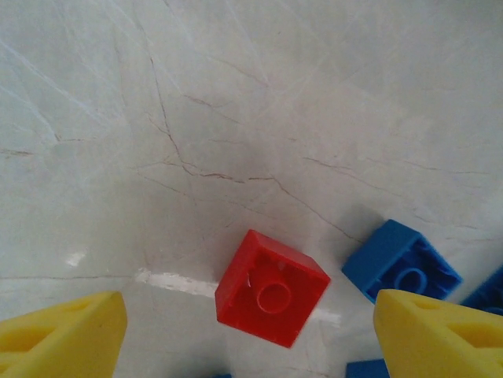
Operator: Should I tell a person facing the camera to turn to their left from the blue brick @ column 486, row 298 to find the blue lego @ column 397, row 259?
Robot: No
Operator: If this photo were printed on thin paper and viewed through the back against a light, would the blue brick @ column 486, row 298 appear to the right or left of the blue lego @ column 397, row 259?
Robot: Left
